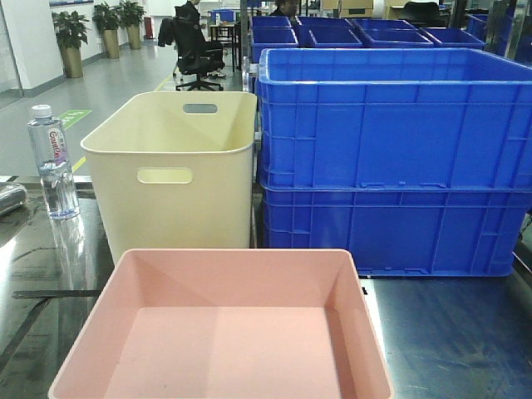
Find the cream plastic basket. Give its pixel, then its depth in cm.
(166, 173), 94.8 cm
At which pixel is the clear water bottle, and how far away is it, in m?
(47, 135), 0.801 m
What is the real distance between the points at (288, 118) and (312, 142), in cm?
4.9
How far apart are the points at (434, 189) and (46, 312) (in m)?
0.614
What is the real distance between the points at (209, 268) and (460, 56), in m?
0.653
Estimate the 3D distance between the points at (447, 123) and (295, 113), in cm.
21.7
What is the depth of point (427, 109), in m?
0.572
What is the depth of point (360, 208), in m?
0.631
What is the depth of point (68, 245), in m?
0.783
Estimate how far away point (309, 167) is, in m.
0.607
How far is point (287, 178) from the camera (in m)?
0.616
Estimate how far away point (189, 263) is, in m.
0.589
